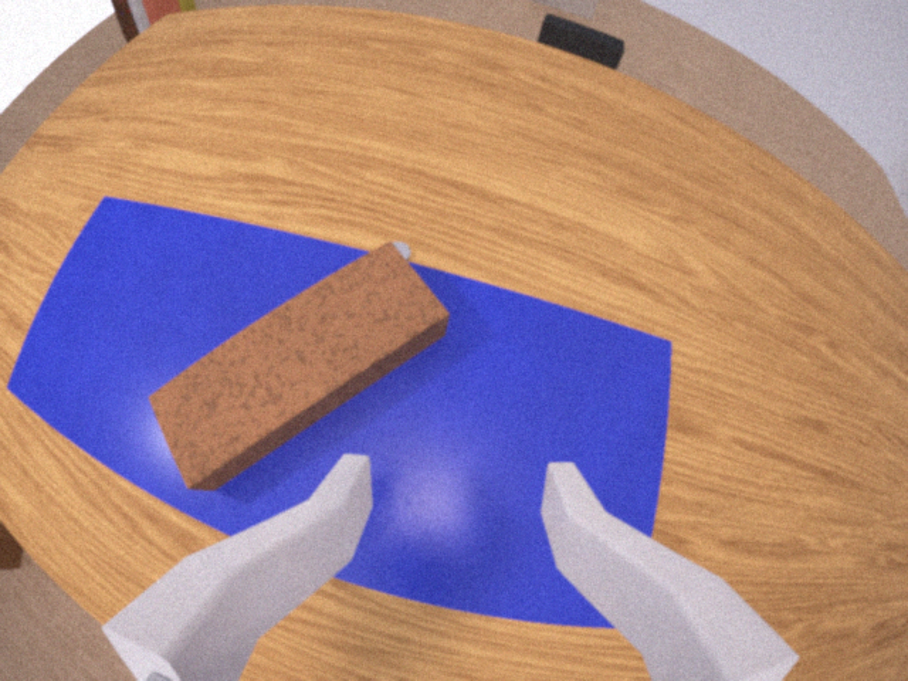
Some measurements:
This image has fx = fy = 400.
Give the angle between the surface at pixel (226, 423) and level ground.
Approx. 0°.
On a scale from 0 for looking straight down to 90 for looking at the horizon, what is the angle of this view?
Approx. 22°.
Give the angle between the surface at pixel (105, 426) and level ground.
Approx. 0°.
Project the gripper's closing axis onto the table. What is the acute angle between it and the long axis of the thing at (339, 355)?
Approx. 40°.
